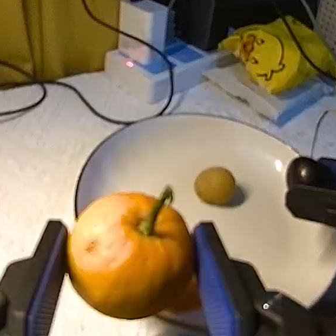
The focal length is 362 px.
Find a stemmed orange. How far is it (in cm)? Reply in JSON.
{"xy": [130, 261], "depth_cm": 9.3}
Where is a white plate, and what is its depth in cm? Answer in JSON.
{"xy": [272, 261], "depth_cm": 21.0}
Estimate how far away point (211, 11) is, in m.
0.350
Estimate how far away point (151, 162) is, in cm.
26.4
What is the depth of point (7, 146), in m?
0.282
